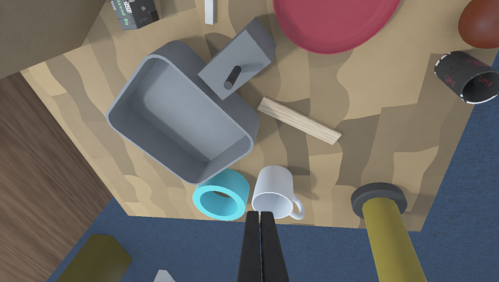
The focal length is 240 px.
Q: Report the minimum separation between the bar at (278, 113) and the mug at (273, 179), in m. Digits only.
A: 0.089
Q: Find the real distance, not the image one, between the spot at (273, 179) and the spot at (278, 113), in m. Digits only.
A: 0.116
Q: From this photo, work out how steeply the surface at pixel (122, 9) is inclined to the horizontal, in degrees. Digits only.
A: 0
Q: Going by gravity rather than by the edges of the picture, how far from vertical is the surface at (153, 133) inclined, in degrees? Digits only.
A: 0
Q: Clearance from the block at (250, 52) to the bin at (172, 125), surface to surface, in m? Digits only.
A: 0.013
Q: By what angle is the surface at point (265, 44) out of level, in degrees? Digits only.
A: 90
